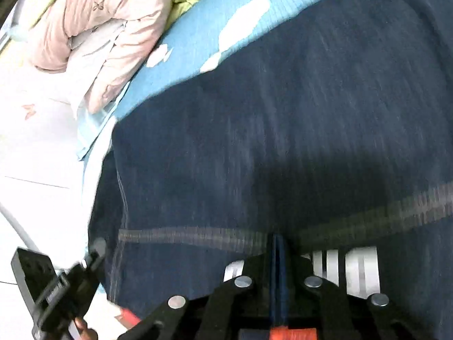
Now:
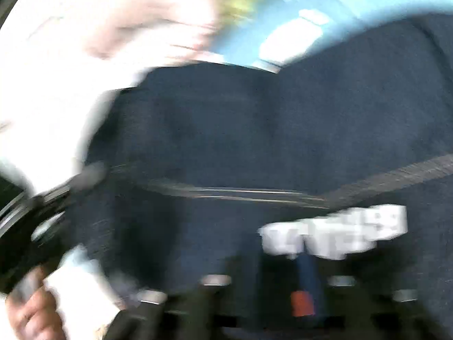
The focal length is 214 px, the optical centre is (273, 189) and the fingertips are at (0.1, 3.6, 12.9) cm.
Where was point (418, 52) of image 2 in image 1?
[401, 28]
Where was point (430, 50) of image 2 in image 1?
[418, 27]
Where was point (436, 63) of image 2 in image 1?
[427, 47]
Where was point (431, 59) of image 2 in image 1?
[420, 41]
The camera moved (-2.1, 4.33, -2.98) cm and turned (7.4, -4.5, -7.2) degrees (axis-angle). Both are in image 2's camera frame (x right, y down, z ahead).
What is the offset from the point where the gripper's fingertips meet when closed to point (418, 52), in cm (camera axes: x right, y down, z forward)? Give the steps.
Match in image 1: (401, 28)
Lens distortion: too large to triangulate
Estimated depth ≈ 15.6 cm
Right of the camera ≈ 15.8 cm
Down from the camera ≈ -15.0 cm
From the fingertips = (right, down, depth) - fingertips = (15.8, -15.0, 15.6) - (0.1, 3.6, 12.9) = (15.7, -18.6, 2.7) cm
Between the fingers? no
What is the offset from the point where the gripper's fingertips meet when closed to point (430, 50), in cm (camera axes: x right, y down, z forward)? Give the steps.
Match in image 1: (418, 27)
Lens distortion: too large to triangulate
Estimated depth ≈ 14.7 cm
Right of the camera ≈ 17.2 cm
Down from the camera ≈ -15.3 cm
From the fingertips = (right, down, depth) - fingertips = (17.2, -15.3, 14.7) - (0.1, 3.6, 12.9) = (17.1, -18.9, 1.8) cm
Between the fingers? no
